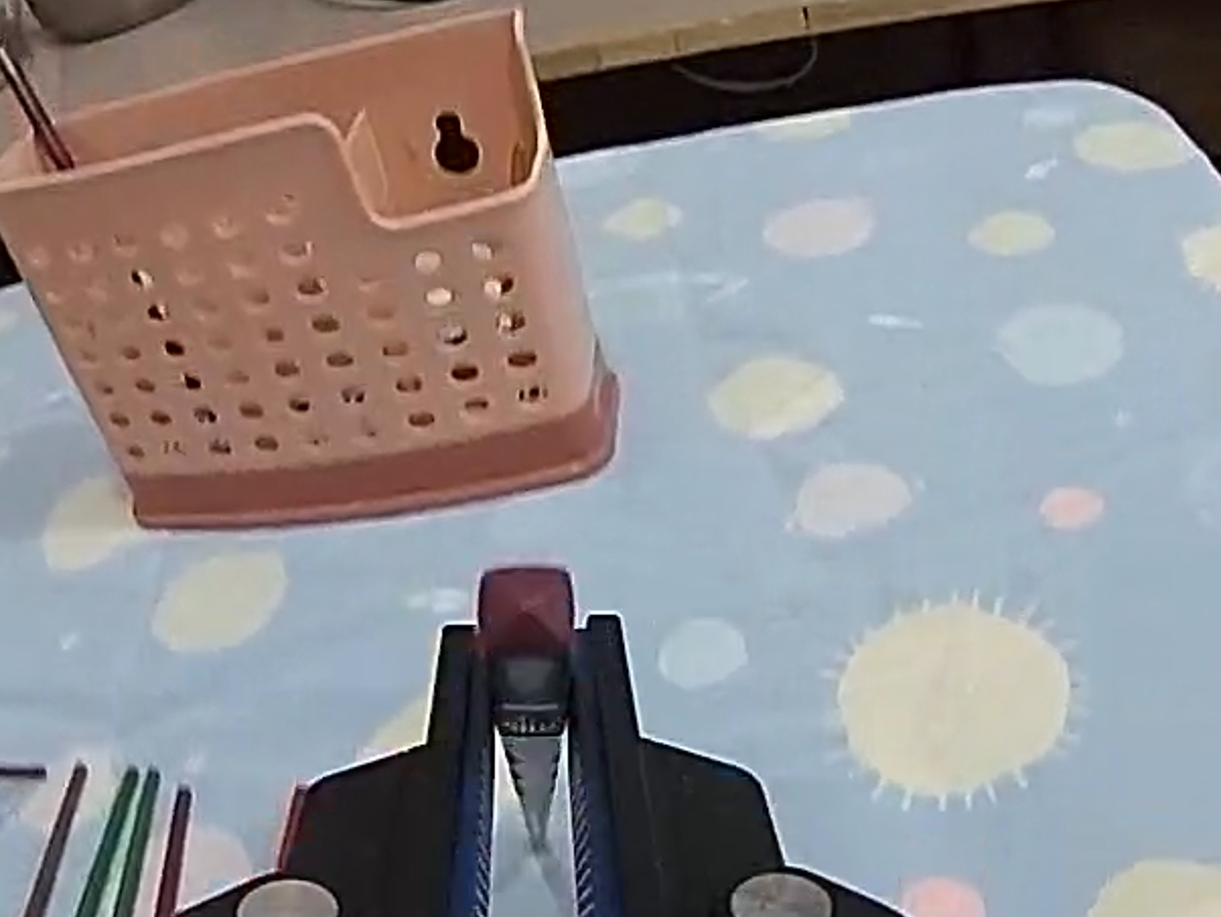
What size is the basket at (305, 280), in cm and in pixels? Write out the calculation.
Real size ≈ 16.1 cm
Edge pixels: (242, 69), (354, 518)
Size in pixels = sqrt((354 - 242)^2 + (518 - 69)^2) = 463 px
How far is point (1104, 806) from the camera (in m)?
0.265
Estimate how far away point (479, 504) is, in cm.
42.4
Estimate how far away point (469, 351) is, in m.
0.402
